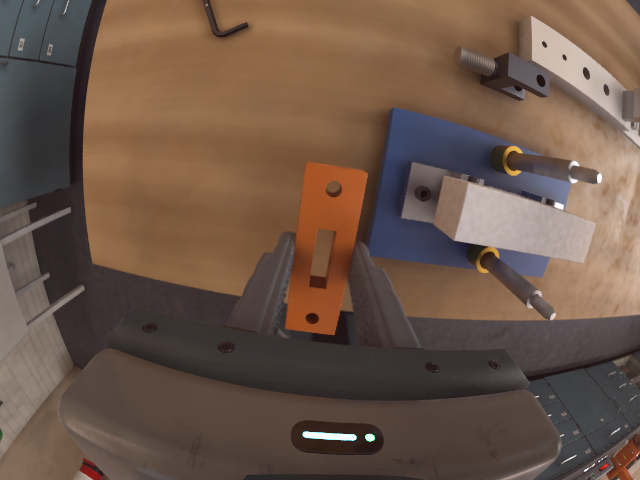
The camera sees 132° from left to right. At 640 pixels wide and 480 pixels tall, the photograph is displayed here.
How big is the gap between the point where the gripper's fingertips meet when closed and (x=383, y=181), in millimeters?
88

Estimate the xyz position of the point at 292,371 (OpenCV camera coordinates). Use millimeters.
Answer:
(-7, 33, 64)

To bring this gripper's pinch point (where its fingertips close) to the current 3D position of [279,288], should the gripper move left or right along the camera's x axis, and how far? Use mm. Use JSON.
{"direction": "left", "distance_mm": 20}

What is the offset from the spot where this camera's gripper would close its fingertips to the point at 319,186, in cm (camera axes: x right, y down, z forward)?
(-0.2, -4.3, -3.3)

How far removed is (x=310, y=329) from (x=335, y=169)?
0.406 feet

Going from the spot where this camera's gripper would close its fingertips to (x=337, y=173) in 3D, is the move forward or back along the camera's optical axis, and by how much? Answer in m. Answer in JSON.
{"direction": "back", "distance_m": 0.036}

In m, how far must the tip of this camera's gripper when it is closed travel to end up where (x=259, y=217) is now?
0.10

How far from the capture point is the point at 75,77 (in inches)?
32.88

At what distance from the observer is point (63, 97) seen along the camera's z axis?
0.76 metres

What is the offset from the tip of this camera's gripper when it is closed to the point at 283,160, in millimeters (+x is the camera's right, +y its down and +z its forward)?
(-36, -84, 46)

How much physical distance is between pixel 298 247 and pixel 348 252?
0.113 feet

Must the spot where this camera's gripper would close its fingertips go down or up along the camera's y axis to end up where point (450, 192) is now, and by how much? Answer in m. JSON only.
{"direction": "up", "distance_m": 0.043}

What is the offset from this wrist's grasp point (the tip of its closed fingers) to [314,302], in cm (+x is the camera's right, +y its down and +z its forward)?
(-0.6, 3.8, -0.5)

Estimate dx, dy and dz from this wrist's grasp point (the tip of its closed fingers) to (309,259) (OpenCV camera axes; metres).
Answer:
(-0.009, 0.005, -0.016)

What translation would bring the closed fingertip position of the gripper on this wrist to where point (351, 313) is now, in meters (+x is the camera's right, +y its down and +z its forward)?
(0.109, 0.250, 0.739)

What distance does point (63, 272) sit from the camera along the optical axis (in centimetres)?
125.0

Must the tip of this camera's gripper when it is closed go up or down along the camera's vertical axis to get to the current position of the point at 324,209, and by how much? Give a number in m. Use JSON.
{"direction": "up", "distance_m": 0.029}

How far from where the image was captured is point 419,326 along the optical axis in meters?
1.29

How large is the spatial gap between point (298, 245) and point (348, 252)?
3.5 centimetres

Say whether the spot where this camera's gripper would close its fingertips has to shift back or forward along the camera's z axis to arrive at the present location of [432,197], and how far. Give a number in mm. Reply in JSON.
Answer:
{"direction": "forward", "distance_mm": 20}
